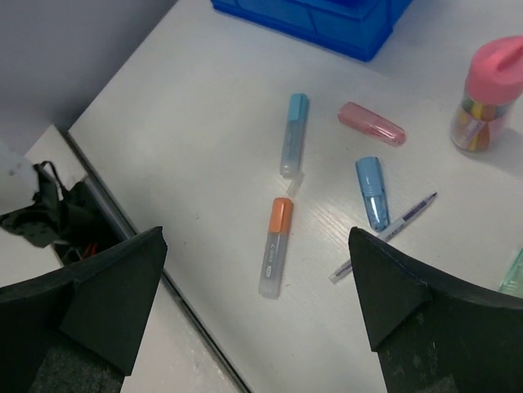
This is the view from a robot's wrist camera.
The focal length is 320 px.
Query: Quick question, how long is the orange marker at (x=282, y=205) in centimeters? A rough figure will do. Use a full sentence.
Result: The longest visible dimension of the orange marker at (x=282, y=205) is 12 cm.
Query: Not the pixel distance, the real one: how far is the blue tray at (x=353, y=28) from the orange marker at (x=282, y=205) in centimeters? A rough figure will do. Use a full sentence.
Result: The segment joining the blue tray at (x=353, y=28) and the orange marker at (x=282, y=205) has a length of 23 cm.
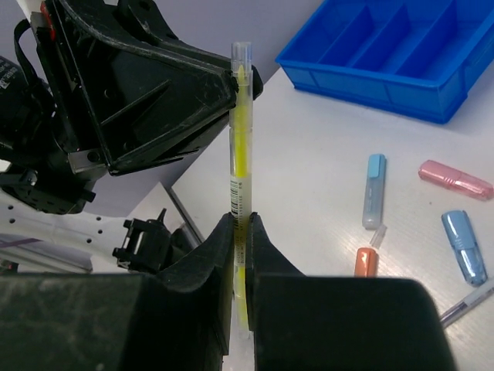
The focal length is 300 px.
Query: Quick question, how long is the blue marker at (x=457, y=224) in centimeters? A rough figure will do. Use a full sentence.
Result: The longest visible dimension of the blue marker at (x=457, y=224) is 8 cm.
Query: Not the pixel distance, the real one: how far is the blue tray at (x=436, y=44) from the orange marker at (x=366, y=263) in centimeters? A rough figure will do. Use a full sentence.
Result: The segment joining the blue tray at (x=436, y=44) and the orange marker at (x=366, y=263) has a length of 37 cm.
